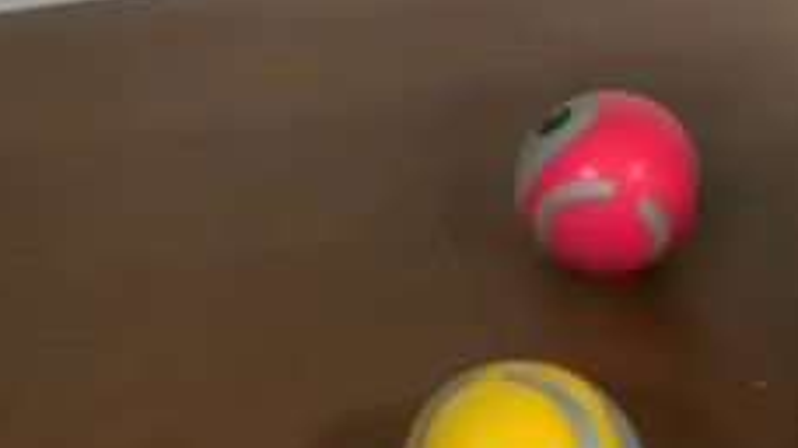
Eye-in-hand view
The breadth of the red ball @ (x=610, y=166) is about 5.5 centimetres.
